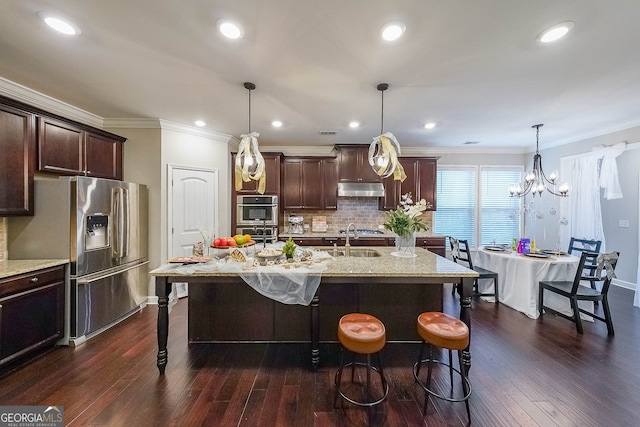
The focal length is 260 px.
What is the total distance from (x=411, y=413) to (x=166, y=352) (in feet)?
6.62

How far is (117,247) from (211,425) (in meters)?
2.47

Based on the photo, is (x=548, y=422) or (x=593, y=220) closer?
(x=548, y=422)

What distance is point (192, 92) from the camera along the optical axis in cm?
288

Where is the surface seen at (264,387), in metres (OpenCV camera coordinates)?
(-0.45, 1.40, 2.05)

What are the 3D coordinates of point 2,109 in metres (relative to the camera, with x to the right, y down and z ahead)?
(-2.88, -0.94, 2.31)

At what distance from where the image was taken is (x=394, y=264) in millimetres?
2396

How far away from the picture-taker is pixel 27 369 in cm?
223

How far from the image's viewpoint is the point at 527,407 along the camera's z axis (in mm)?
1846

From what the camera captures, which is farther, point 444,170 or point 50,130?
point 444,170

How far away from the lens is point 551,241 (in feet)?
17.0

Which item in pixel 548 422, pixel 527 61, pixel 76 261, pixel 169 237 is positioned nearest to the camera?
pixel 548 422

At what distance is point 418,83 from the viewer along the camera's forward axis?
265 centimetres

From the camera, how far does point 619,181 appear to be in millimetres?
4227

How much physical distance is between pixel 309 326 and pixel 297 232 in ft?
7.90

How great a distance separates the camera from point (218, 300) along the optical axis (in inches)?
103

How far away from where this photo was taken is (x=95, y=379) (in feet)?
6.97

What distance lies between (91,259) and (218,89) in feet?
7.60

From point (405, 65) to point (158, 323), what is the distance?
3141 millimetres

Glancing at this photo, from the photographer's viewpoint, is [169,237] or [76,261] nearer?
[76,261]

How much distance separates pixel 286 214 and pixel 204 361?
3259 millimetres

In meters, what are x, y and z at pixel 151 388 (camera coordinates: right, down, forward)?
(-1.33, 1.39, 2.02)

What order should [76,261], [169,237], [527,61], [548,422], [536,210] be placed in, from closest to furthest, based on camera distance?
[548,422] < [527,61] < [76,261] < [169,237] < [536,210]
